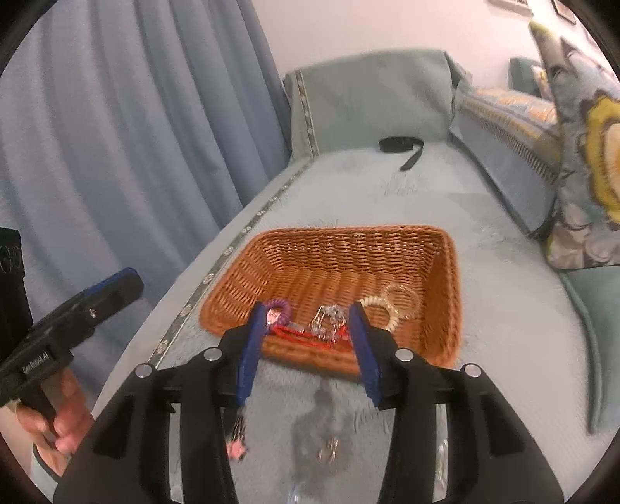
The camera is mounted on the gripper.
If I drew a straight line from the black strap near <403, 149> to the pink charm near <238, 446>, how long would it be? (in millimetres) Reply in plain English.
The vector from the black strap near <403, 149> to the pink charm near <238, 446> has a length of 958 millimetres.
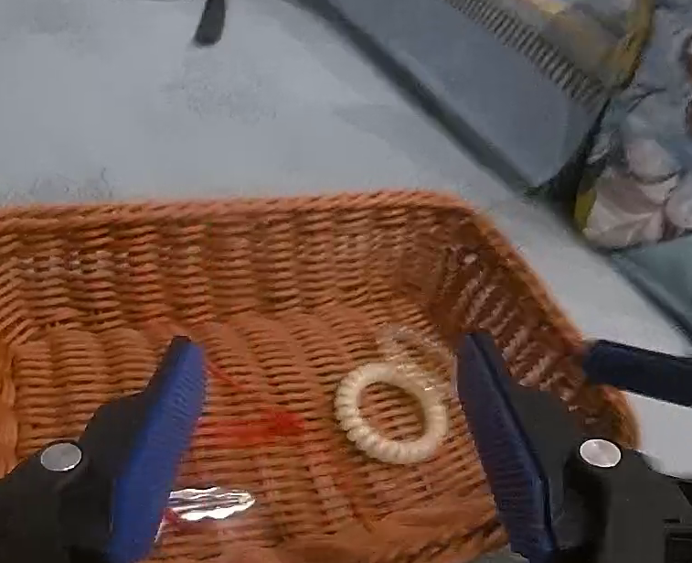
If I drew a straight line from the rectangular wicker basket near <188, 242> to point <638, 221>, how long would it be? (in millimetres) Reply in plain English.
The vector from the rectangular wicker basket near <188, 242> to point <638, 221> has a length of 392 millimetres.
